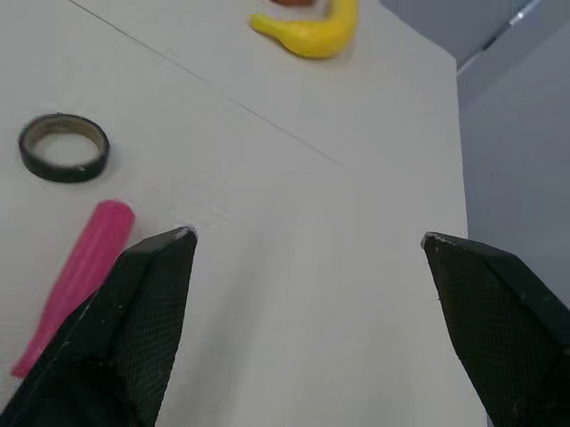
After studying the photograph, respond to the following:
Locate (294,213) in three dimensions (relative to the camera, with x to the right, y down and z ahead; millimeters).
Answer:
(6, -2, 263)

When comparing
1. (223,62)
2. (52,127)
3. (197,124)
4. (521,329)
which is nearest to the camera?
(521,329)

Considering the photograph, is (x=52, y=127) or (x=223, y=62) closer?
(x=52, y=127)

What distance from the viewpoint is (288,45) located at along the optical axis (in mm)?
368

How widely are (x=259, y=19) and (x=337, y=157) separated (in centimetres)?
17.0

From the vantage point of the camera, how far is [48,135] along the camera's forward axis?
20.0 cm

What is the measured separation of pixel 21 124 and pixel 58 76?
0.047 metres

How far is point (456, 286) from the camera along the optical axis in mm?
84

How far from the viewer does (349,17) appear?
1.319ft

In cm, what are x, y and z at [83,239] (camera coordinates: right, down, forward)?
(-9.7, 1.1, 16.4)

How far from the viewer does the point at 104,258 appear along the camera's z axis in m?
0.165

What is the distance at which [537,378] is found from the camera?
60mm

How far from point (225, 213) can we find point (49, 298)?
4.37 inches

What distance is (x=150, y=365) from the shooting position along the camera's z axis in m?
0.068

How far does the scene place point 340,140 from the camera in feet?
1.107

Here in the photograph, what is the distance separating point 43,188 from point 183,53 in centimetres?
17.0

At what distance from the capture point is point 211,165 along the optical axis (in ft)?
0.814

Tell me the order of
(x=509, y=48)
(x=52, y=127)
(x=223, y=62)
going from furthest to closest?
(x=509, y=48)
(x=223, y=62)
(x=52, y=127)

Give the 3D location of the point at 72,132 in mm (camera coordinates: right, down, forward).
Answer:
(-130, -51, 208)

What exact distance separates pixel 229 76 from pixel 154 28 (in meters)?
0.073

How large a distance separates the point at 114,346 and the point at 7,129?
19.8 cm

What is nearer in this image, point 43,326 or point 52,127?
point 43,326

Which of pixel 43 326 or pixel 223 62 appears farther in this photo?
pixel 223 62
